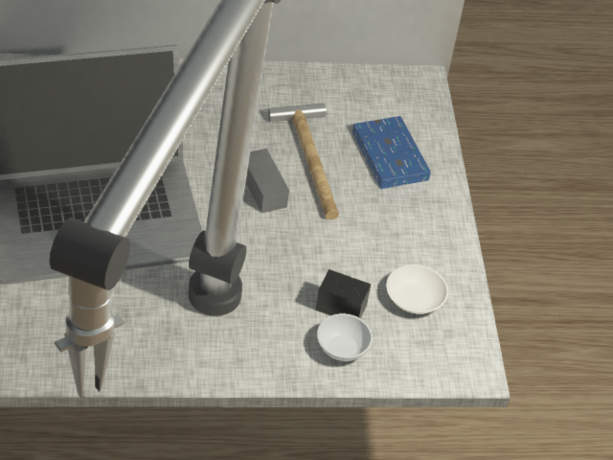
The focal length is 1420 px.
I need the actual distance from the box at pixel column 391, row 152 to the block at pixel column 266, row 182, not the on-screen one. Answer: About 0.26 m
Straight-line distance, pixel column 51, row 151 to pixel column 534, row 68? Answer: About 1.74 m
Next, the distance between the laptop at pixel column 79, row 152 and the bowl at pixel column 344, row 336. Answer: About 0.60 m
